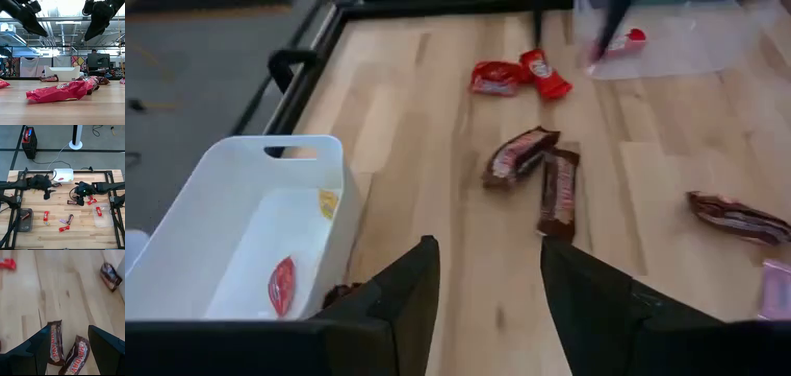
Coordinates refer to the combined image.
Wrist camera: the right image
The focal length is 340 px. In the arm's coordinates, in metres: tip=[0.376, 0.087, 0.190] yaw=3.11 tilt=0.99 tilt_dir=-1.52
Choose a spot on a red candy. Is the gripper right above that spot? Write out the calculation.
Red candy: at (281, 285)
Spot straight below the gripper: (504, 362)
Error right in the image ~ -0.197 m
Error up in the image ~ 0.065 m
Image right, in the arm's axes = (cos(yaw), sin(yaw)) = (cos(3.11), sin(3.11)) = (-1.000, 0.032)
Image up, in the arm's axes = (-sin(yaw), cos(yaw)) = (-0.032, -1.000)
Move = error right * image right + error up * image up = -0.197 * (-1.000, 0.032) + 0.065 * (-0.032, -1.000) = (0.195, -0.071) m
Target = tip + move = (0.376, 0.087) + (0.195, -0.071) = (0.571, 0.016) m
Distance to move = sqrt(0.195**2 + (-0.071)**2) = 0.208 m
Lined up (within 0.02 m)? 0.208 >= 0.02, so no
